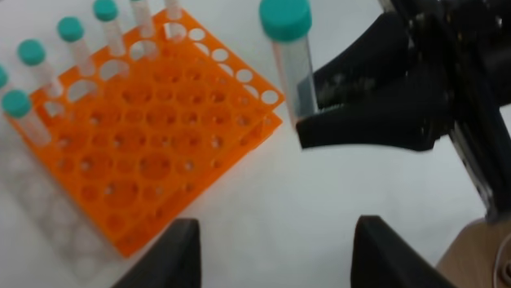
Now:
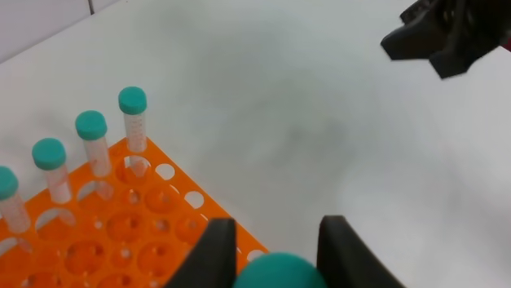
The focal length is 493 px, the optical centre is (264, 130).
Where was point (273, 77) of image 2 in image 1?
out of view
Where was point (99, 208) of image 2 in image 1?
[147, 62]
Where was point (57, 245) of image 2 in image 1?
[117, 87]
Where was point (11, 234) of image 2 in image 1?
[81, 77]
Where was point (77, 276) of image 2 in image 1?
[132, 108]
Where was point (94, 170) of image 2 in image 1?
[141, 33]
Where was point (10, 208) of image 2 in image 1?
[80, 51]
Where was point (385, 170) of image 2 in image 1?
hidden
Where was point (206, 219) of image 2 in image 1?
[230, 71]
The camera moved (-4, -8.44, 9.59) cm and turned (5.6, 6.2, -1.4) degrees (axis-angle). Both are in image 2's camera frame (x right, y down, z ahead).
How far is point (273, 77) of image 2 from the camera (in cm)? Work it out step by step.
In image 1: out of view, so can't triangulate
Depth by eye ≈ 53.9 cm
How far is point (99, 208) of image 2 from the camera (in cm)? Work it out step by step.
In image 1: (147, 62)
Lens distortion: small
With the camera's turn undone = (147, 62) rotated by (-5.6, -6.2, 1.4) degrees = (91, 106)
Disparity in y = 106 − 208 = -102 px
Pixels from centre = 106 − 130 = -24 px
Depth = (focal length × move down − pixels from centre × move ahead) / disparity = (493 × (-8.44) − (-24) × 9.59) / (-102) = (-4160.92 − (-230.16)) / (-102) = -3930.76 / (-102) = 38.5 cm
